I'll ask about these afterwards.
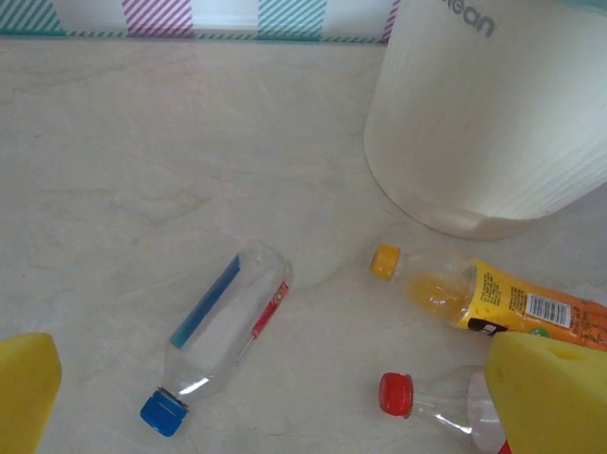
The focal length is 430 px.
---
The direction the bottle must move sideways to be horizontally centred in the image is right.
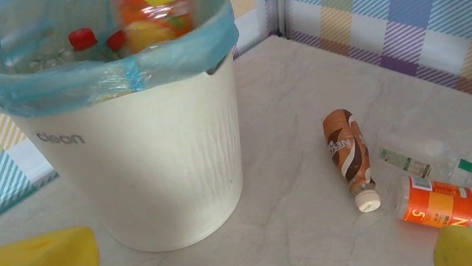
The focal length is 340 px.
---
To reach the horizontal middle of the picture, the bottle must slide left.
